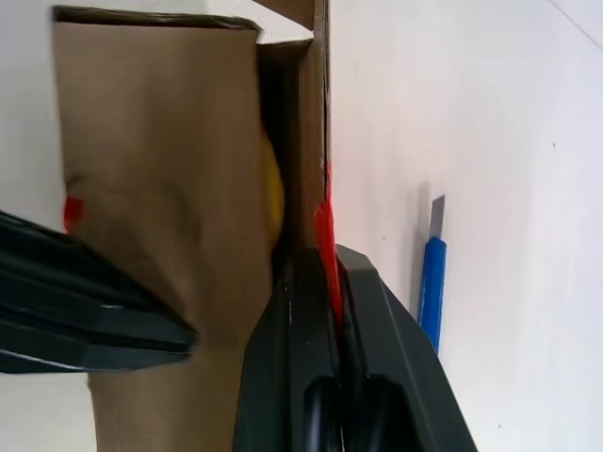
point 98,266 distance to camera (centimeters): 9
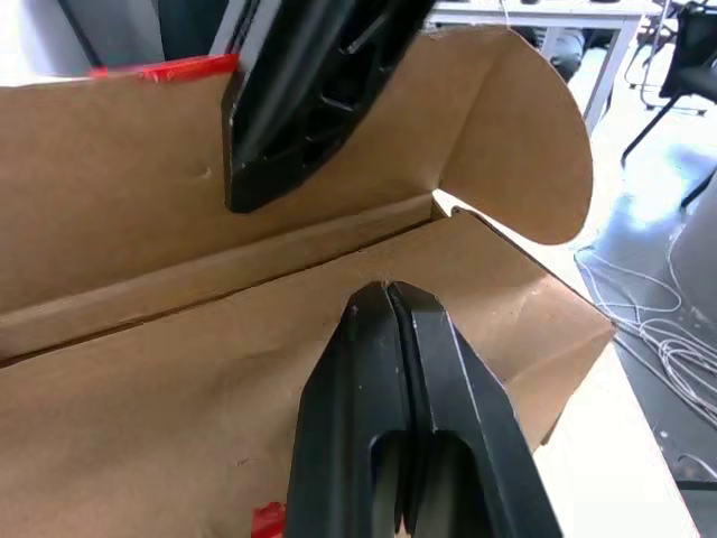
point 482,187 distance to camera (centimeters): 16
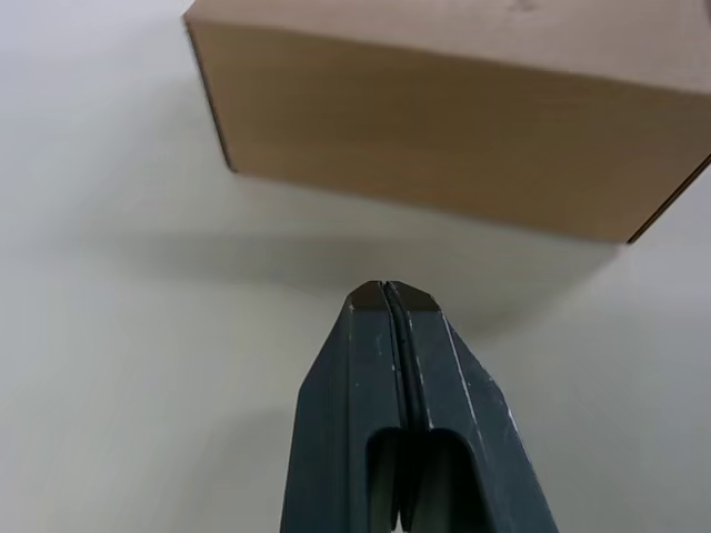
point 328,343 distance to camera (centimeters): 7
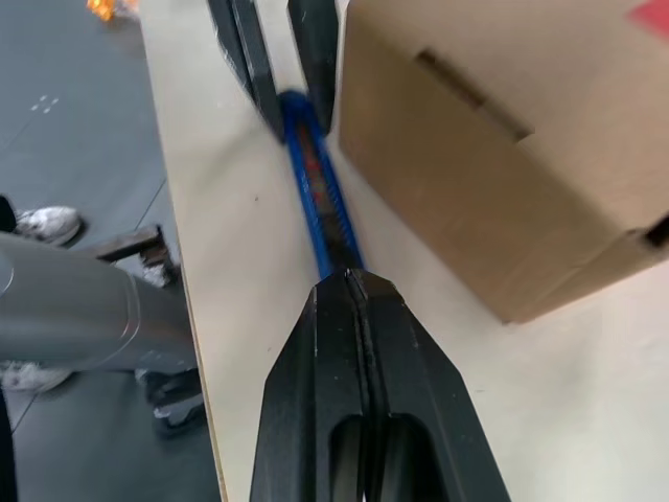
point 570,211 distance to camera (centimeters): 9
